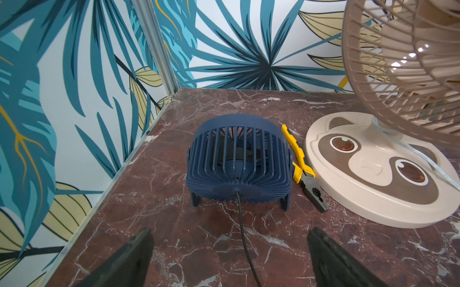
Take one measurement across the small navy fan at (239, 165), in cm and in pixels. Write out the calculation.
Physical size ≈ 8.8 cm
Edges: (238, 195), (242, 114)
Size in pixels = √((242 − 238)² + (195 − 114)²) = 81 px
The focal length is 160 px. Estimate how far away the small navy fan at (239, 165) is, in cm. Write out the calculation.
Distance from the camera = focal length × physical size ÷ size in pixels = 160 × 8.8 ÷ 81 = 17.4 cm
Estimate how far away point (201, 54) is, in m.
0.463
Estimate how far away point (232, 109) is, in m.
0.421
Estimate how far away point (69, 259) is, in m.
0.228
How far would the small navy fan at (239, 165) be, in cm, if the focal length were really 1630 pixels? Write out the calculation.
Distance from the camera = focal length × physical size ÷ size in pixels = 1630 × 8.8 ÷ 81 = 177.1 cm
